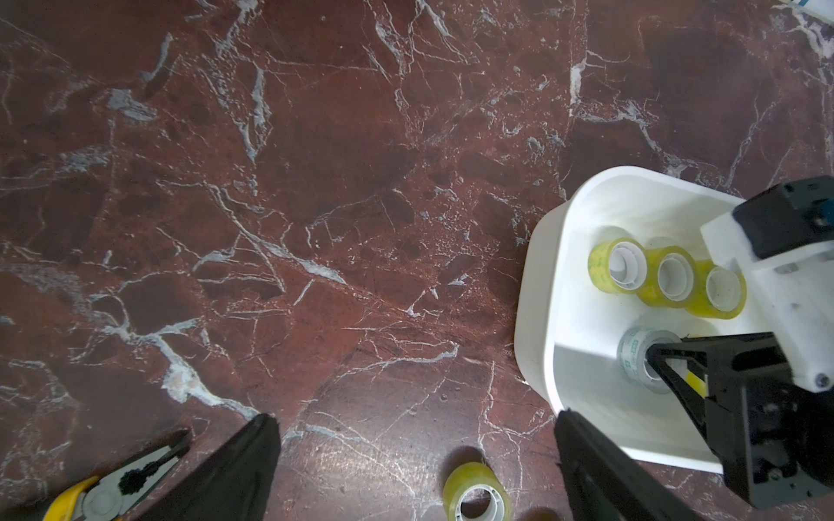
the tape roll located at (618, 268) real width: 46 mm.
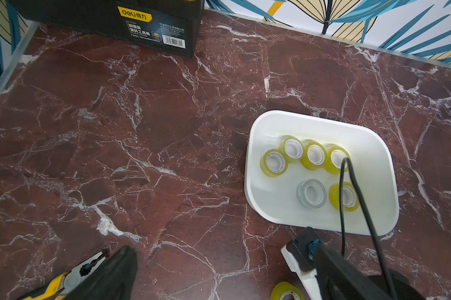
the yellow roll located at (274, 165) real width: 48 mm.
